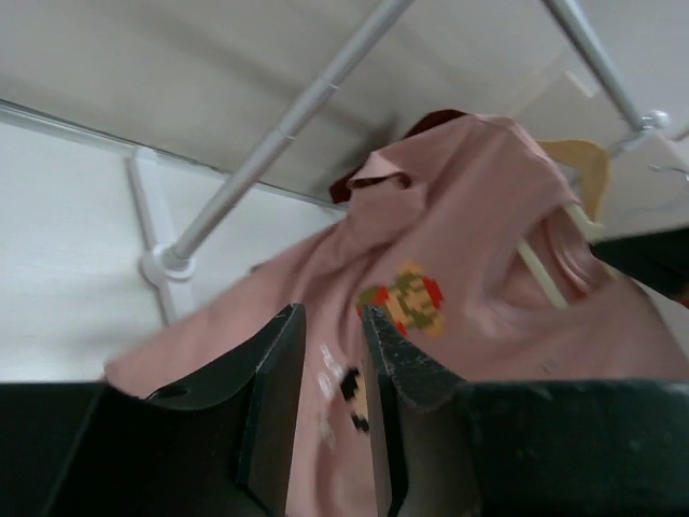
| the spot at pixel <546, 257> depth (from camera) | 0.429 m |
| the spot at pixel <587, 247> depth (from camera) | 0.409 m |
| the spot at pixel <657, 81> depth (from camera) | 1.003 m |
